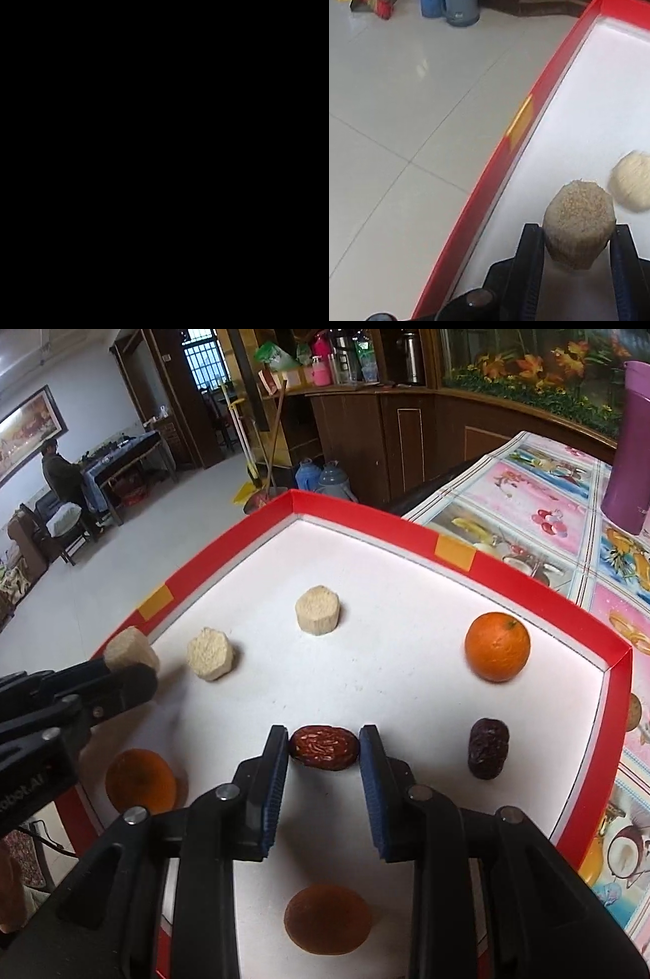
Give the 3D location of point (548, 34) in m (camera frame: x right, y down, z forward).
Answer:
(0.253, -0.575, 1.449)

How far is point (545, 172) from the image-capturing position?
0.533ft

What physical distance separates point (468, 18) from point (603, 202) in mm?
1528

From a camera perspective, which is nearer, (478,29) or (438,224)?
(438,224)

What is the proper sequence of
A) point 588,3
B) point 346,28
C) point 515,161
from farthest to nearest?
point 346,28 → point 588,3 → point 515,161

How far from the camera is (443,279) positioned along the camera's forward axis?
4.84 inches

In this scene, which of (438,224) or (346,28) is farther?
(346,28)

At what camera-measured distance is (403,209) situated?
105.1 centimetres

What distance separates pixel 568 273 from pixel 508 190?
4.7 cm

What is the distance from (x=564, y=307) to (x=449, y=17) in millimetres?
1562

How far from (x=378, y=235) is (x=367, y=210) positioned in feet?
0.336

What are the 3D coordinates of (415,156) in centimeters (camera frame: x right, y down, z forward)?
(-25.9, -1.4, 115.4)

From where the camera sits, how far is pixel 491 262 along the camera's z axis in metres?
0.142

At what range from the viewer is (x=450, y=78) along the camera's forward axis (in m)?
1.338

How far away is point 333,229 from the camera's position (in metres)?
1.029

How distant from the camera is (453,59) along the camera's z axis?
140.6cm

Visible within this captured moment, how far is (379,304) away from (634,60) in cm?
94.5

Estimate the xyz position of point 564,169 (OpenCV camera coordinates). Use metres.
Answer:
(0.037, 0.005, 0.162)

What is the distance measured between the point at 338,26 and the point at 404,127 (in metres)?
0.944

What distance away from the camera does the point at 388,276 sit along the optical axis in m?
0.937

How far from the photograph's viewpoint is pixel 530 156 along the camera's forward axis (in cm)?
16.8

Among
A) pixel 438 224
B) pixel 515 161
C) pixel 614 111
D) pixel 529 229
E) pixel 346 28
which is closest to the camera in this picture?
pixel 529 229

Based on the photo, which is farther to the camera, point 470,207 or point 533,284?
point 470,207
